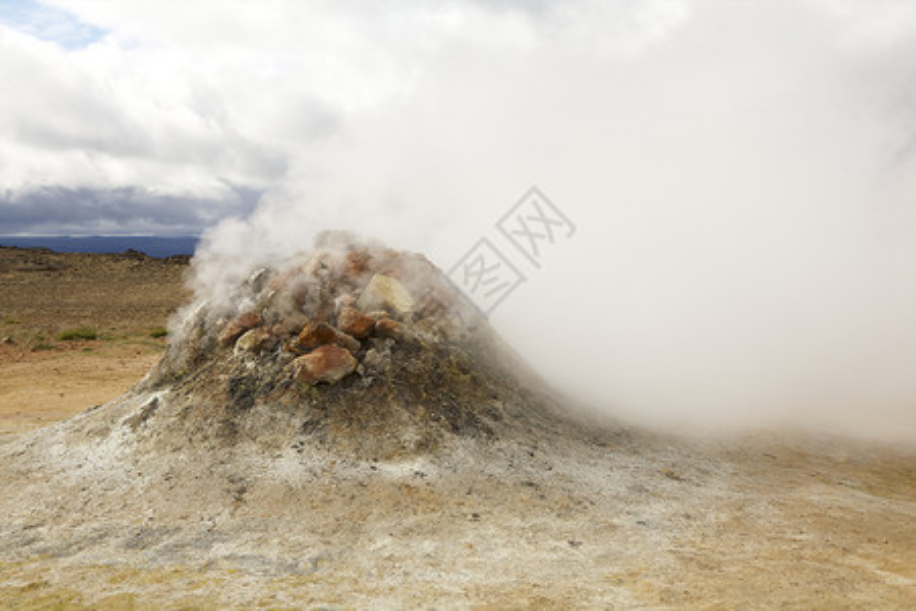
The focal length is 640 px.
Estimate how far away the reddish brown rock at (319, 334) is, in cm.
552.7
